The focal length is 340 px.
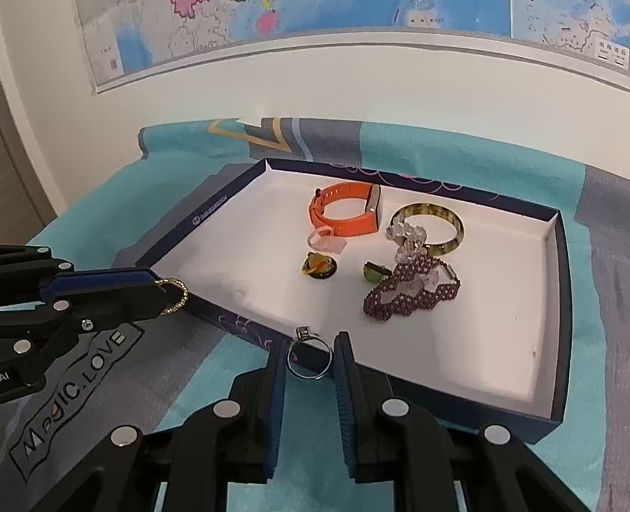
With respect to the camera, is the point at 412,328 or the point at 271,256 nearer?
the point at 412,328

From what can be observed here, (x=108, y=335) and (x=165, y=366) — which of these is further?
(x=108, y=335)

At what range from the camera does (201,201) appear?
355 mm

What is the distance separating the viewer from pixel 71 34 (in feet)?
1.61

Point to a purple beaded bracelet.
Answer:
(410, 295)

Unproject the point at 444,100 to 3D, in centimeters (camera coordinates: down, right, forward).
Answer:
(-16.4, 13.7, 30.7)

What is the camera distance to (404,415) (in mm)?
73

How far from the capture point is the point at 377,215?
0.27 metres

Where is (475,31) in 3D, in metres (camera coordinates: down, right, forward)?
(-0.218, 0.157, 0.244)

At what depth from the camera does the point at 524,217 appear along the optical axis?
242 mm

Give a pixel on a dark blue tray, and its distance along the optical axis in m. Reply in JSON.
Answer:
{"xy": [563, 323], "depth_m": 0.157}

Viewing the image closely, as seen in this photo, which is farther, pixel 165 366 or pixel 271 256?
pixel 271 256

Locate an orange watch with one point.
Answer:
(344,213)

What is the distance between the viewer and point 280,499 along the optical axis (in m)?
0.13

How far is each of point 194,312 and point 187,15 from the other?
0.43 meters

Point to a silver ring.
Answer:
(304,335)

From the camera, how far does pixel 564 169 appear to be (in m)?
0.26

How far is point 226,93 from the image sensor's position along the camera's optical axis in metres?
0.43

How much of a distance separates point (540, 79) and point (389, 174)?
190mm

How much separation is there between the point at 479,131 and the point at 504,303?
0.20 meters

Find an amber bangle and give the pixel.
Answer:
[432,227]

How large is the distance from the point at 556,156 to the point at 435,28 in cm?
17.8
